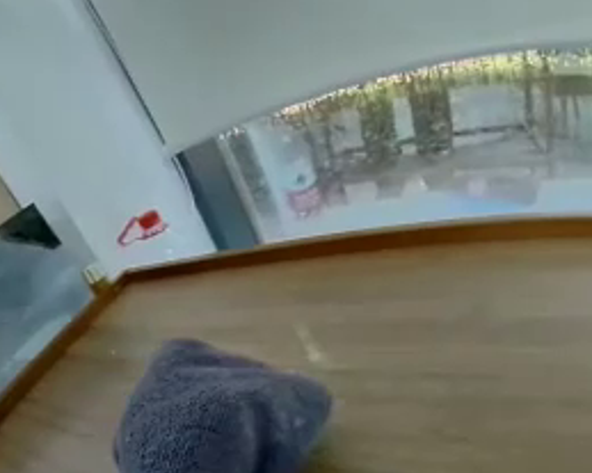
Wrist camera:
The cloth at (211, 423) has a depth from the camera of 9 centimeters.
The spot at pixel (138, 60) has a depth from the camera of 50 centimeters.
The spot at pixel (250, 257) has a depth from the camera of 33 centimeters.
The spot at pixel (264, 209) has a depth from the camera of 84 centimeters.
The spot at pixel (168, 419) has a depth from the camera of 9 centimeters.
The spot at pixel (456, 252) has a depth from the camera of 26 centimeters.
